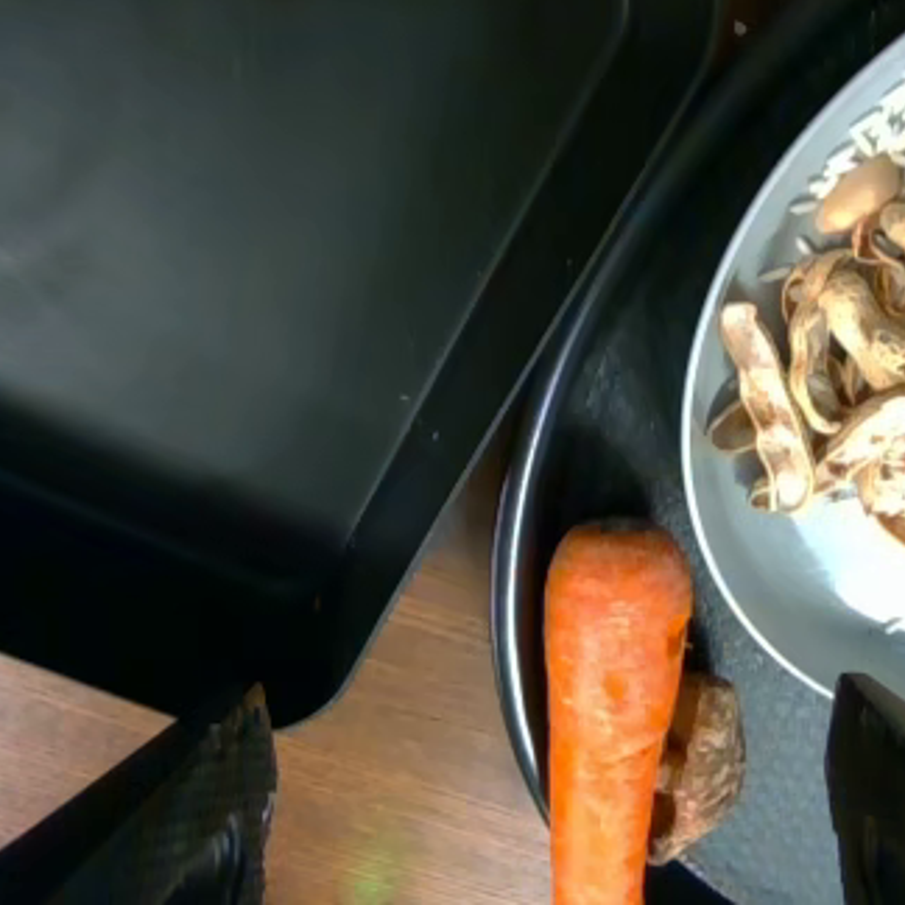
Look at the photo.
The gripper-frame move from the fingertips to the shallow black tray at pixel (149, 177) is eight centimetres left, three centimetres up and twelve centimetres forward.
To bring the tool in line with the carrot at pixel (621, 582), nudge it right.
Looking down the gripper's axis, the fingertips are behind the carrot at pixel (621, 582) by nine centimetres.
